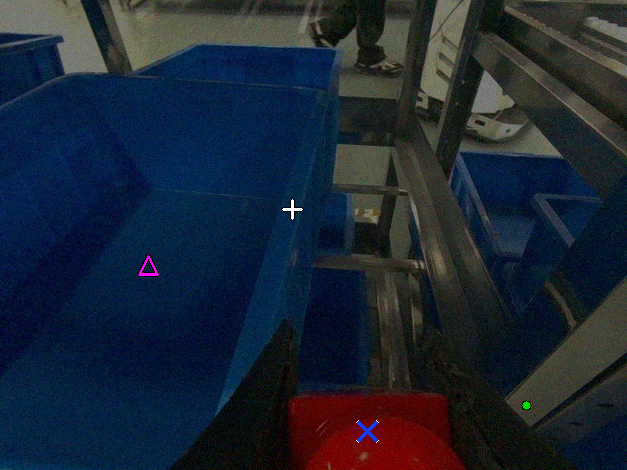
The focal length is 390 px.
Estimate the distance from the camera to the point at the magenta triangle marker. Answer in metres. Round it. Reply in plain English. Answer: The camera is 0.47 metres from the point at the magenta triangle marker.
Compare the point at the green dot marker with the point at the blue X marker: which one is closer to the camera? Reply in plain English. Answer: I'd say the point at the blue X marker.
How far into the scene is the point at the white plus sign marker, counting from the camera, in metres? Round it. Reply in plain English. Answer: Depth: 0.28 metres.
